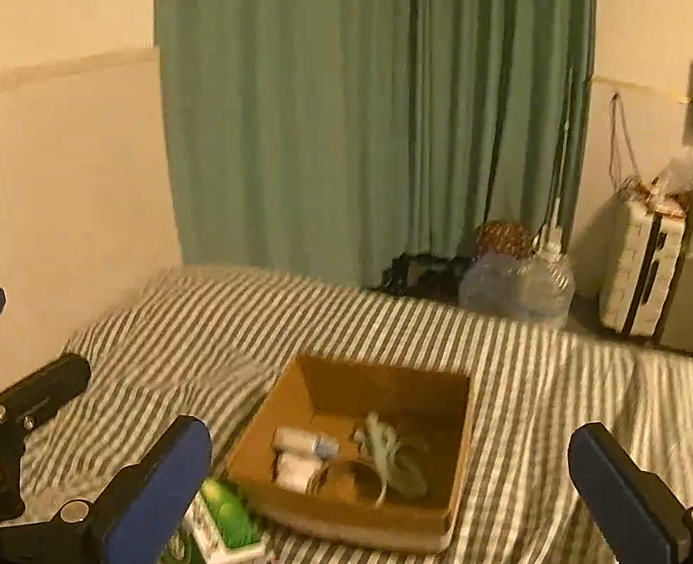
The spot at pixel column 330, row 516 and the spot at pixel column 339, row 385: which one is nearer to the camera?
the spot at pixel column 330, row 516
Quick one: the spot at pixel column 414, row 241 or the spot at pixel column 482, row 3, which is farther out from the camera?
the spot at pixel column 414, row 241
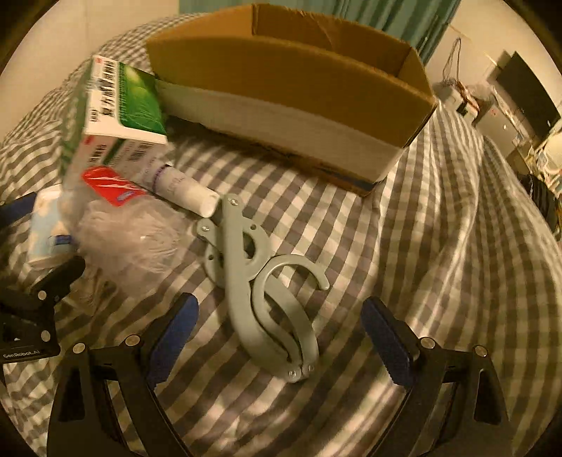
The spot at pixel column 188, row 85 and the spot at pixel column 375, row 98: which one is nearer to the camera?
the spot at pixel column 375, row 98
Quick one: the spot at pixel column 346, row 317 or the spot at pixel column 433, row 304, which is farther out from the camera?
the spot at pixel column 346, row 317
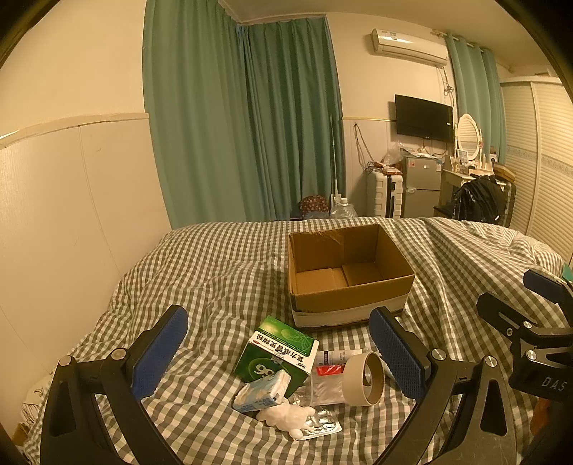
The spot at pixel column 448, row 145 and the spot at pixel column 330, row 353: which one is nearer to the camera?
the spot at pixel column 330, row 353
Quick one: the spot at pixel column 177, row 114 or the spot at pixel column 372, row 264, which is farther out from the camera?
the spot at pixel column 177, row 114
